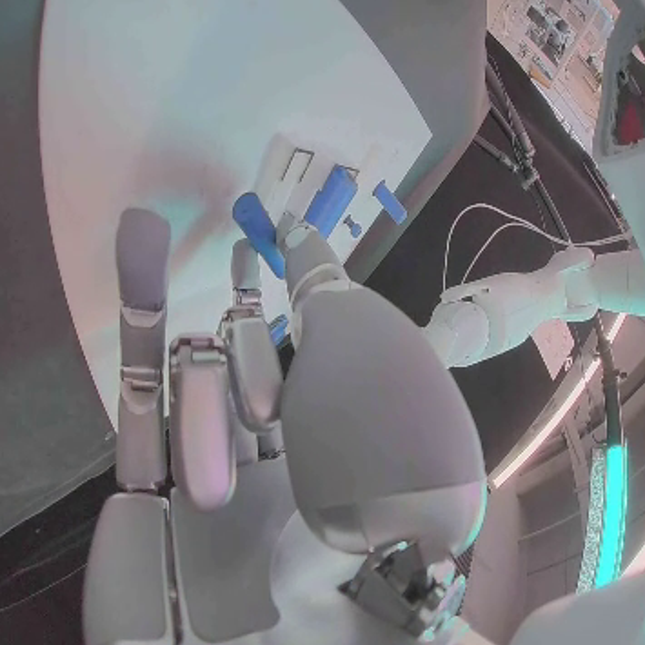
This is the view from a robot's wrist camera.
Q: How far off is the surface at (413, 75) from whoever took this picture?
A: 16cm.
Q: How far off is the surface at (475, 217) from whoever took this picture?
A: 68cm.
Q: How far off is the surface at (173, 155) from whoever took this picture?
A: 8cm.
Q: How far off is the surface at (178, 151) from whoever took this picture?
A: 8cm.
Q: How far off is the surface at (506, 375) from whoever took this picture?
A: 93cm.
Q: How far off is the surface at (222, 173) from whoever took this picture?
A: 11cm.
